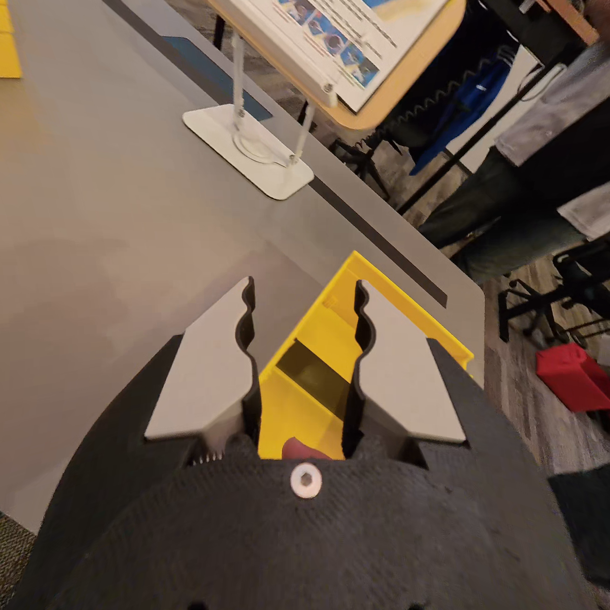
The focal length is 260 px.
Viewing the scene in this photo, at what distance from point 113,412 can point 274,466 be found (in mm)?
45

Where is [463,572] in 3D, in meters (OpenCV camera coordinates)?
(0.024, 0.041, 0.039)

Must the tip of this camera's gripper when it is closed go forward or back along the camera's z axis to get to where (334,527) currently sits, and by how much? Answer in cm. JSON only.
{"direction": "back", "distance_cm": 10.9}

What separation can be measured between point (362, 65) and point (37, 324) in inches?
19.14

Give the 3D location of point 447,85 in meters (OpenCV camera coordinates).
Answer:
(0.695, -1.070, 1.249)

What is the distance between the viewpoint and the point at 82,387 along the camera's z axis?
0.737ft

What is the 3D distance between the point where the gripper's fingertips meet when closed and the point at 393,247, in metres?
0.481

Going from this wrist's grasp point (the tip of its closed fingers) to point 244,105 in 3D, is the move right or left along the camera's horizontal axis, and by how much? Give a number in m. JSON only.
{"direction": "left", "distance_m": 0.132}

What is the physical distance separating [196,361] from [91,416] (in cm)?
21.7

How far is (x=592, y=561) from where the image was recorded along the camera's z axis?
735 mm

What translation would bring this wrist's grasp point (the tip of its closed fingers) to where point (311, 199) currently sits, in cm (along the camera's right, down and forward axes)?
(1.3, -19.8, 36.2)

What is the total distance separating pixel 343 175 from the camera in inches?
24.56

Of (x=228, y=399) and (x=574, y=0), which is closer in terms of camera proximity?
(x=228, y=399)

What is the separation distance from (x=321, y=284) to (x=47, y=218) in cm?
34.2

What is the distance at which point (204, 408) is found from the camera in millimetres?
67

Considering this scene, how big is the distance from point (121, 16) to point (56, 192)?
0.490m

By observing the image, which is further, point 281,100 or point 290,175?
point 281,100

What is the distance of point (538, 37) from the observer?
106.1 centimetres

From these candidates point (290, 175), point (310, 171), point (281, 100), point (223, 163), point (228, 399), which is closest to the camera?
point (228, 399)

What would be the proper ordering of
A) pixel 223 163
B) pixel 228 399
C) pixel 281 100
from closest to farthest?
pixel 228 399 < pixel 223 163 < pixel 281 100

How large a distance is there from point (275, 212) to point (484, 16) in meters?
1.598

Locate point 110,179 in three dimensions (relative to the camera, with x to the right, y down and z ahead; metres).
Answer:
(-0.251, -0.161, 0.329)

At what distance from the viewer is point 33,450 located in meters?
0.195

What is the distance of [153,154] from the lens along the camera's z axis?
382mm

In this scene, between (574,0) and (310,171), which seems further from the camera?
(574,0)

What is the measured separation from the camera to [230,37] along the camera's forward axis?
2.286 metres

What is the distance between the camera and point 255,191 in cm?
44.8
